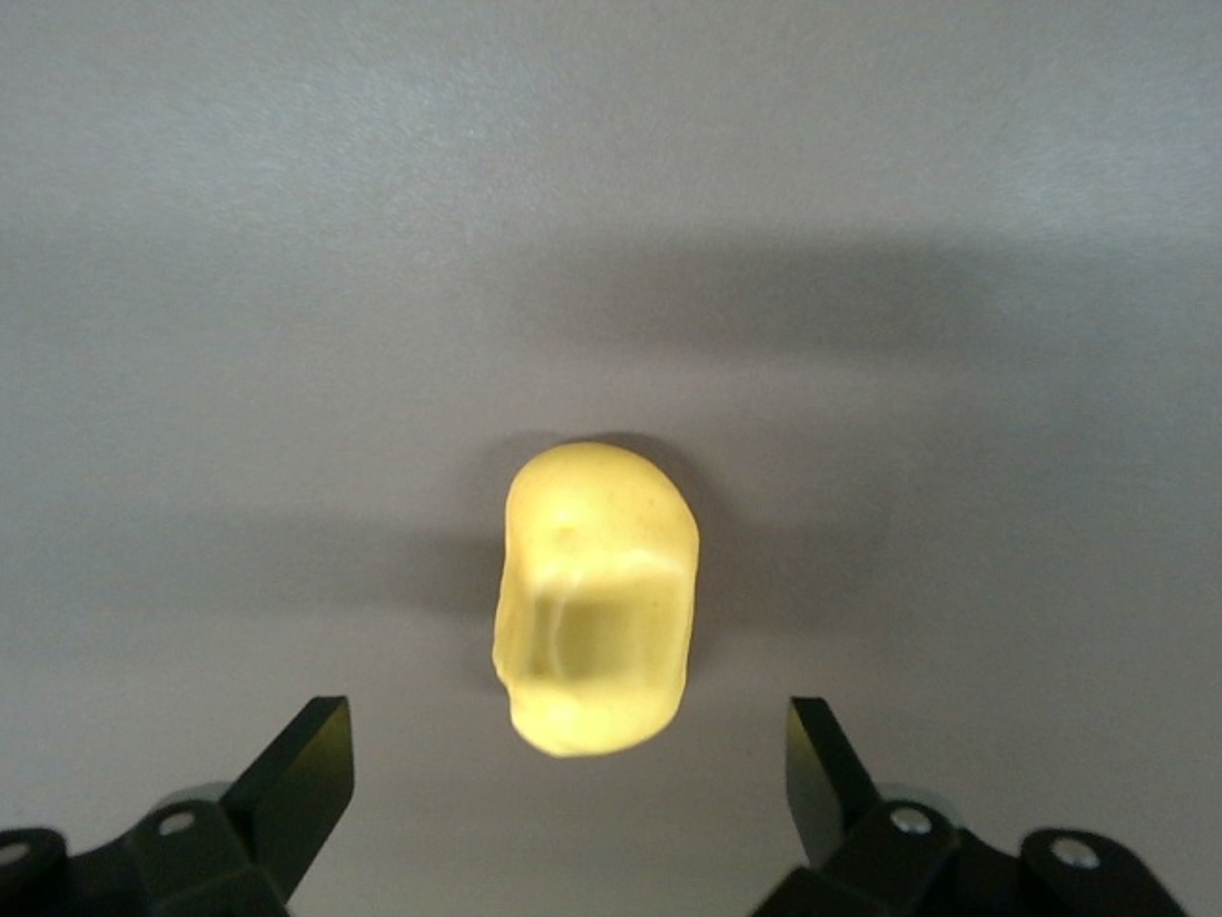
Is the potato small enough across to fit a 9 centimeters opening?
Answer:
yes
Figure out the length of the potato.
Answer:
7.9 centimeters
